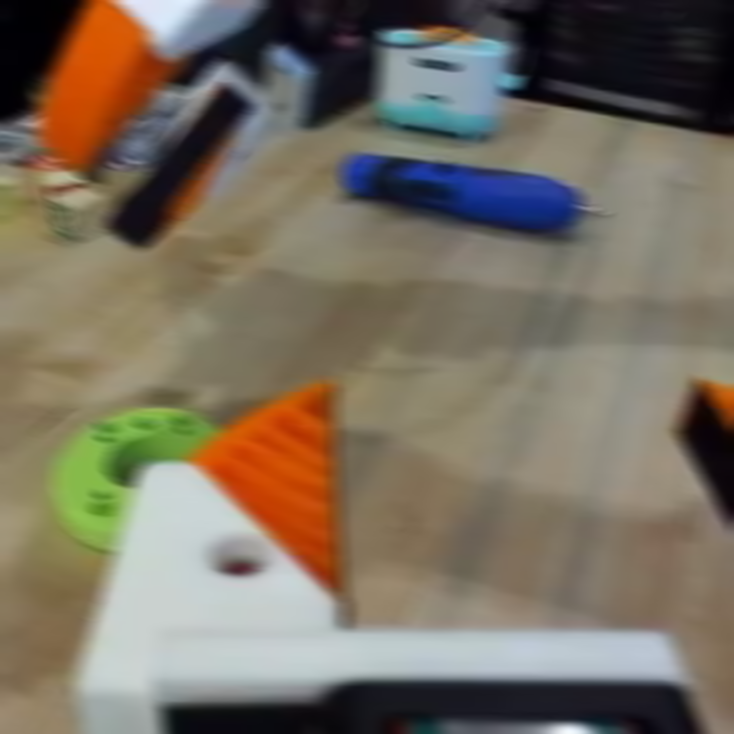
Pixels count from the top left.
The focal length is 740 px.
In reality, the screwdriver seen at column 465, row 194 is 0.044 meters wide.
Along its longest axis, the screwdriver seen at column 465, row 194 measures 0.207 meters.
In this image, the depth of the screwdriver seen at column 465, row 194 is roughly 0.625 meters.
